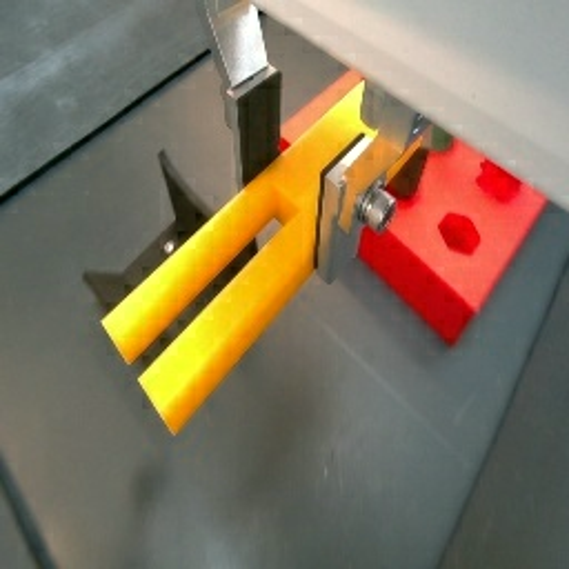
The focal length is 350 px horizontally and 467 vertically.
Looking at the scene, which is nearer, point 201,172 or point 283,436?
point 283,436

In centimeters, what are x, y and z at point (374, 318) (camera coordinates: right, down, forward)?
(9.1, 2.4, 32.6)

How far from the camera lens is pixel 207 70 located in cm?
50.0

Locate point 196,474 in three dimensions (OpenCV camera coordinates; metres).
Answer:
(-0.064, 0.112, 0.271)

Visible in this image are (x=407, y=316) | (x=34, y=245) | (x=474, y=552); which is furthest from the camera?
(x=34, y=245)

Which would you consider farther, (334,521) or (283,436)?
(283,436)

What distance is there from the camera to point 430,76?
0.212ft

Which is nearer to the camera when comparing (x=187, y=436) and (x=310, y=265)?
(x=310, y=265)

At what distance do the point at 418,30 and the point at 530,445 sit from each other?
0.905 feet

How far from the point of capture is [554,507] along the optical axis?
0.716 feet

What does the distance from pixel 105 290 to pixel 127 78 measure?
0.26 meters

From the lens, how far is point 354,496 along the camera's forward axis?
26.3 centimetres

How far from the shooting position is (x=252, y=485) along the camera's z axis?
0.875 ft

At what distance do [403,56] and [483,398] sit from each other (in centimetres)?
29.1

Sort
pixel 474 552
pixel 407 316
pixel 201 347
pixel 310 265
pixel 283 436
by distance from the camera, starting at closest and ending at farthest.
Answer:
pixel 201 347 → pixel 310 265 → pixel 474 552 → pixel 283 436 → pixel 407 316

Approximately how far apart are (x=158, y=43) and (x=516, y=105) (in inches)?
20.43

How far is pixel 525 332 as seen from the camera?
0.32 metres

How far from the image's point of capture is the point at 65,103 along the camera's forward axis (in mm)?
419

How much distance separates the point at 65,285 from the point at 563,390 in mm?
445

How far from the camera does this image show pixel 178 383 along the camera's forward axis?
4.56 inches

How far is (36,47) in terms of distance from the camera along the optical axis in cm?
40.6

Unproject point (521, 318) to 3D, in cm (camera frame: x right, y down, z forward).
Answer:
(22.9, 2.4, 32.3)

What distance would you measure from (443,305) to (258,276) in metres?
0.22
